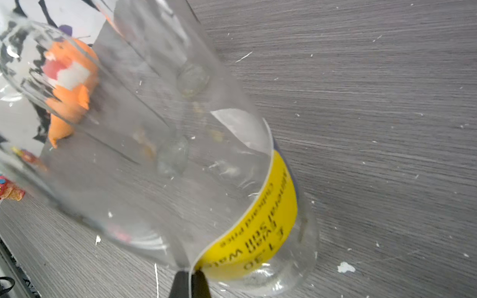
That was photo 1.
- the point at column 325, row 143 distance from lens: 250 mm
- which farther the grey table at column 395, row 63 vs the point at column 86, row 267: the point at column 86, row 267
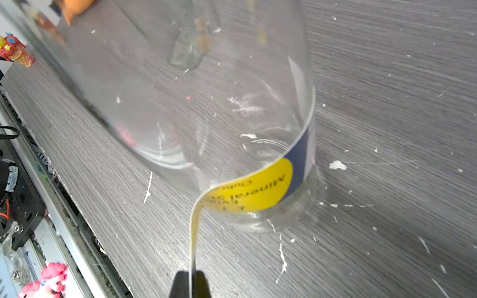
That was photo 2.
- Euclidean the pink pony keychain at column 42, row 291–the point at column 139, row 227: 121 mm
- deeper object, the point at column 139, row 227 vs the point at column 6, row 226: the point at column 6, row 226
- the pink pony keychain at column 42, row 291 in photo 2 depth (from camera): 237 mm
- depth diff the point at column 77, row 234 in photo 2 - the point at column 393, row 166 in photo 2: 65 mm
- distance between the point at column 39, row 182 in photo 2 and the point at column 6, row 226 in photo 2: 63 mm
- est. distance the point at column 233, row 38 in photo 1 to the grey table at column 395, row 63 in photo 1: 194 mm
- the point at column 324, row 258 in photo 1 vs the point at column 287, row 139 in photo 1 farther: the point at column 287, row 139 in photo 1
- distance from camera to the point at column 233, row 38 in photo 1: 359 mm
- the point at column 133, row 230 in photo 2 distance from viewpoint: 244 mm
